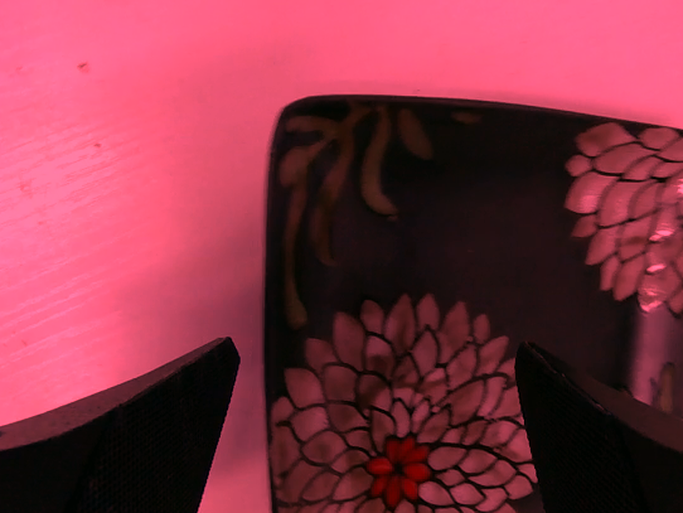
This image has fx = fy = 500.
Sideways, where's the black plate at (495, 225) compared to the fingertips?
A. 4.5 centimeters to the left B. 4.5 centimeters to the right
B.
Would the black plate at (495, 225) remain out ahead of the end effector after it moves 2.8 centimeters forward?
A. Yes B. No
A.
